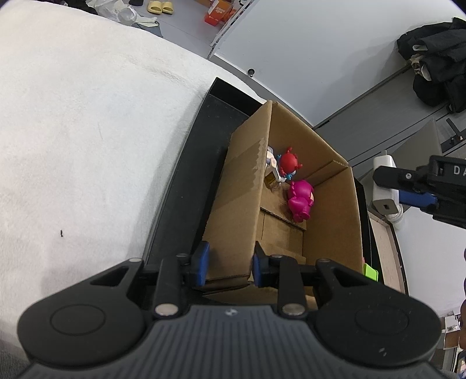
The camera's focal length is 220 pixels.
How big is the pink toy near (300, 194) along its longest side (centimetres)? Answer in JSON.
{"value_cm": 5.9}
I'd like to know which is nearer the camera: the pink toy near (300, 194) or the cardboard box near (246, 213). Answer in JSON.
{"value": "cardboard box"}
